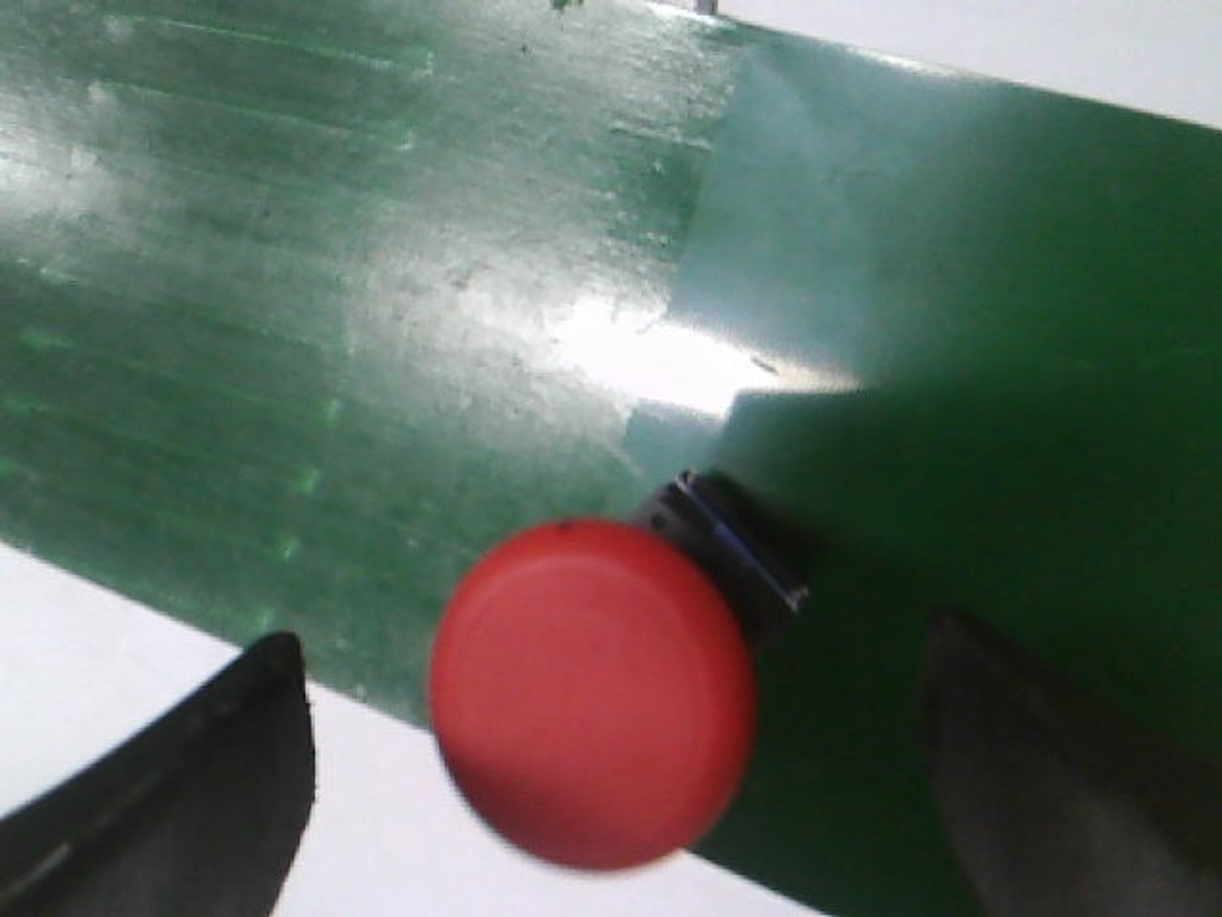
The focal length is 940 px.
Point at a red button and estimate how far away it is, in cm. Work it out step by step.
Pixel: (592, 679)
Edge pixels: (527, 531), (656, 856)
Size in the image = √((656 − 527)² + (856 − 531)²) = 350 px
Physical size ≈ 3.7 cm
Distance = focal length × physical size / size in the image = 940 × 3.7 / 350 = 9.9 cm
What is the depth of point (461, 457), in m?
0.188
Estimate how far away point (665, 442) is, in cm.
17.8
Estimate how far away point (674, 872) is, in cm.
25.1
